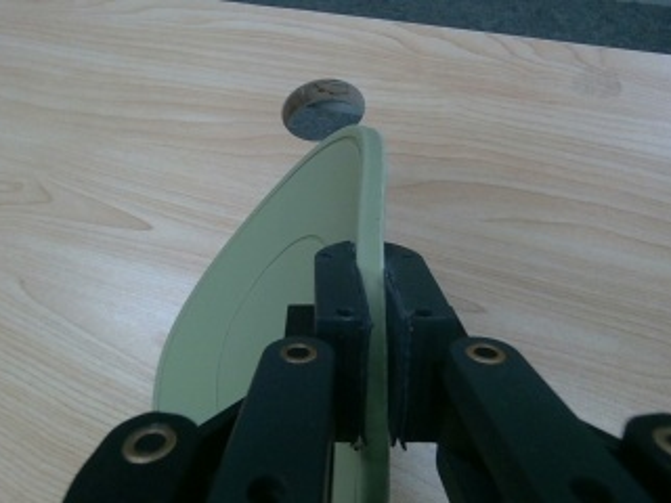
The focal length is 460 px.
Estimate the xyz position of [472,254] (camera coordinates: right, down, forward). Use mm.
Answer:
(65, 1, 218)

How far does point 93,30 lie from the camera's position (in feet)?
1.10

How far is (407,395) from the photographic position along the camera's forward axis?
7.9 centimetres

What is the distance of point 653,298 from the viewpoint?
199 mm

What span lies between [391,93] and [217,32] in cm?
13.8

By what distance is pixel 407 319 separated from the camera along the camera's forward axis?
78mm

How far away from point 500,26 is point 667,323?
111.6cm

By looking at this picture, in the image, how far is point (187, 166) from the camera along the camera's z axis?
0.26m

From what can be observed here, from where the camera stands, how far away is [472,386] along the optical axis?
63 mm

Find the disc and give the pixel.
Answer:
(256, 277)

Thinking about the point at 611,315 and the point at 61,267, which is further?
the point at 61,267

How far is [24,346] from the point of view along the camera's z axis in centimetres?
22.1

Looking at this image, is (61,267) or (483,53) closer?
(61,267)

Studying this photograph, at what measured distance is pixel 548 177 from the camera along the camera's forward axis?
23.3 cm

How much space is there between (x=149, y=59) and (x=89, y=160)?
88 mm

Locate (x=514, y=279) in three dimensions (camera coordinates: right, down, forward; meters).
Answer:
(0.082, 0.013, 0.210)

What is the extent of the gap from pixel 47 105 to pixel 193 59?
0.10 m

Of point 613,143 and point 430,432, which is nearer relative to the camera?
point 430,432
